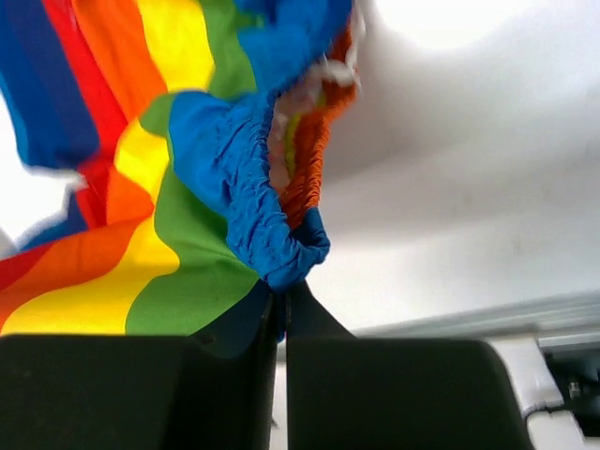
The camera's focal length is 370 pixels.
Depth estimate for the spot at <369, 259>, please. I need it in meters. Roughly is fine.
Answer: about 0.34 meters
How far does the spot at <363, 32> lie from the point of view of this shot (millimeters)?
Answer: about 246 millimeters
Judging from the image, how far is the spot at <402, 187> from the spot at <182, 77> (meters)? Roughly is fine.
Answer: about 0.19 meters
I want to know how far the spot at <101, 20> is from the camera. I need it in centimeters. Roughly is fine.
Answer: about 30 centimeters
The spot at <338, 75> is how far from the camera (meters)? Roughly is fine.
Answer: about 0.22 meters
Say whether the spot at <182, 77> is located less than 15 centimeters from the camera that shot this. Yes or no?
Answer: no
